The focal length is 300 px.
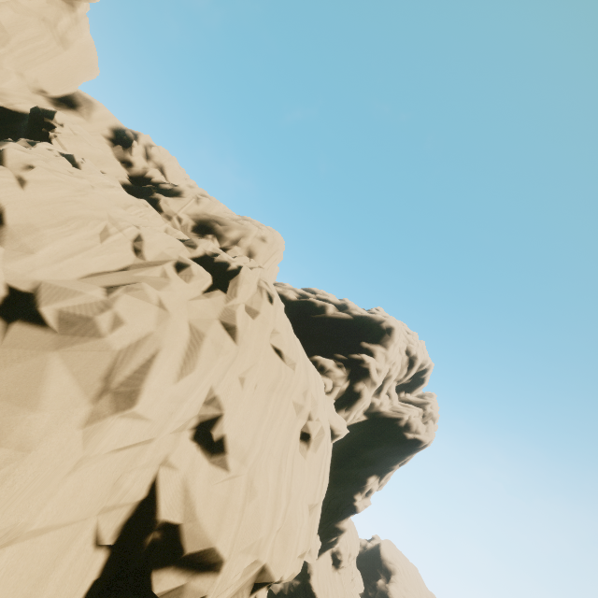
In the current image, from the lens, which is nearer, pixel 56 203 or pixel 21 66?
pixel 56 203

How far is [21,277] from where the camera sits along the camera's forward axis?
8.22 meters

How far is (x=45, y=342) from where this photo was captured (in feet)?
23.7

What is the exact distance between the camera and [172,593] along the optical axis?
776cm

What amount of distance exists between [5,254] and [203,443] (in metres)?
7.91

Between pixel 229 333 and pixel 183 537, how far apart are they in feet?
19.6

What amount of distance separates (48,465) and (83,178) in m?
12.9

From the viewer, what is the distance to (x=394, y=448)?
121 feet

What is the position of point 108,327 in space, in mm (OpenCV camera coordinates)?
(-5167, 774, 8125)

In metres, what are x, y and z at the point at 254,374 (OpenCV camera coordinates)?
(-1.63, 2.77, 11.01)

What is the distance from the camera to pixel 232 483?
9.73 meters

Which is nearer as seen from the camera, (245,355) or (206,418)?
(206,418)

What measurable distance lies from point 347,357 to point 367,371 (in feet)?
8.23

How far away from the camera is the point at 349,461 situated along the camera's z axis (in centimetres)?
3594

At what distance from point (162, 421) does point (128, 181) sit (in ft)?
73.1

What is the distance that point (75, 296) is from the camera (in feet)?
27.7

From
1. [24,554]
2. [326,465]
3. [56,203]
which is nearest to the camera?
[24,554]

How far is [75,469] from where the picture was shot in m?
6.19

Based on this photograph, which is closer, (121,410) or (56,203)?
(121,410)

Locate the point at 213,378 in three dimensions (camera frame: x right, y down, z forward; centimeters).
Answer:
(-267, 249, 934)

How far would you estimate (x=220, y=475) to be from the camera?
9.48m

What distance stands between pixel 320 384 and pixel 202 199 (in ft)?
56.8

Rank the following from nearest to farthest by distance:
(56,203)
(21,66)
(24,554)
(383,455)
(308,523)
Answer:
(24,554), (56,203), (308,523), (21,66), (383,455)
